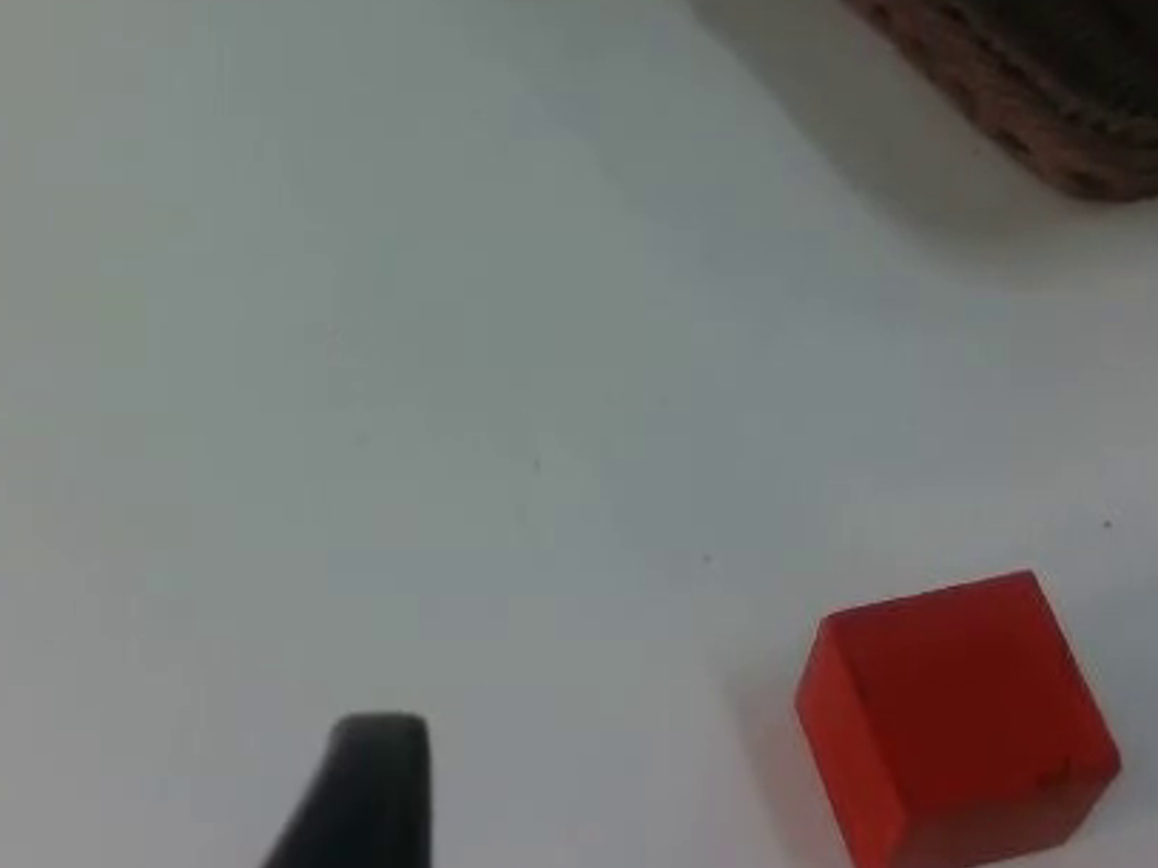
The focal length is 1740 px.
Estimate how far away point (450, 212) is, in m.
0.527
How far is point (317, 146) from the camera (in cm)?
54.4
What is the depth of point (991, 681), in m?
0.380
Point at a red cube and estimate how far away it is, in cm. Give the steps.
Pixel: (954, 727)
Edges: (815, 762), (1091, 693)
Size in the image = √((1091 - 815)² + (762 - 693)²) = 284 px
Physical size ≈ 6.7 cm
Depth = focal length · physical size / size in the image = 1740 · 6.7 / 284 = 41.0 cm
